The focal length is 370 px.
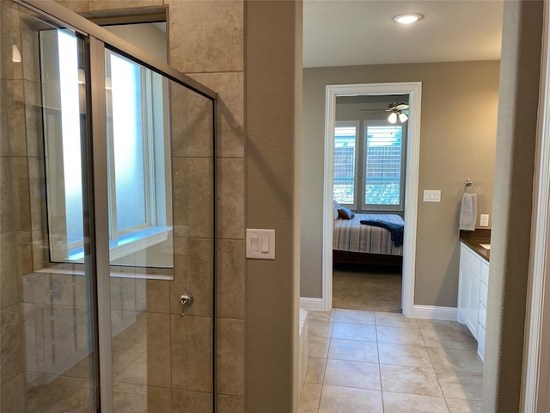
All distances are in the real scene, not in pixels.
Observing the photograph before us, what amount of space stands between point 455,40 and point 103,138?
123 inches

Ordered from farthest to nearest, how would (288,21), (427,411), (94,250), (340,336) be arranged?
1. (340,336)
2. (427,411)
3. (288,21)
4. (94,250)

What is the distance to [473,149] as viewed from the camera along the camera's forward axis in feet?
12.1

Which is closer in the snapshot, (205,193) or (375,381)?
(205,193)

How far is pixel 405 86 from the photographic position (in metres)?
3.75

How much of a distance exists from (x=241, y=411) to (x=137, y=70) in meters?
1.39

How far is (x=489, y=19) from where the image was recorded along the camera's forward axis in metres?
2.60

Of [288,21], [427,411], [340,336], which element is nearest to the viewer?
[288,21]

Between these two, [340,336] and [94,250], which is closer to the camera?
[94,250]

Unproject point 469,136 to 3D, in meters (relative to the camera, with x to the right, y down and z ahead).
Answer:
(1.96, -0.70, 3.69)

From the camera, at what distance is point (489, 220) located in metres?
3.71

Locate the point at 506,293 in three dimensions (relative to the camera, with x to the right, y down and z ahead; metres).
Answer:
(0.89, 0.34, 1.41)

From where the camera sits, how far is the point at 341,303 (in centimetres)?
434

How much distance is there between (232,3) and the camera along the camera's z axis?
4.68 ft

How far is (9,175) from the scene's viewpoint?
1297mm

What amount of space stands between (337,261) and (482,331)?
275cm

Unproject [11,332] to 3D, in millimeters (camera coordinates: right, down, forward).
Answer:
(-964, 461, 1342)

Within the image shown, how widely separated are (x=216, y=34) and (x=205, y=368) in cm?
137

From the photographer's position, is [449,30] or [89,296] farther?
[449,30]

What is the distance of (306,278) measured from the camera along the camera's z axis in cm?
413

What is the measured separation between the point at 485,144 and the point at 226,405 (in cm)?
344

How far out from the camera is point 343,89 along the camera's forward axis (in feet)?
12.8

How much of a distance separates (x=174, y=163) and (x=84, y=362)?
78 centimetres
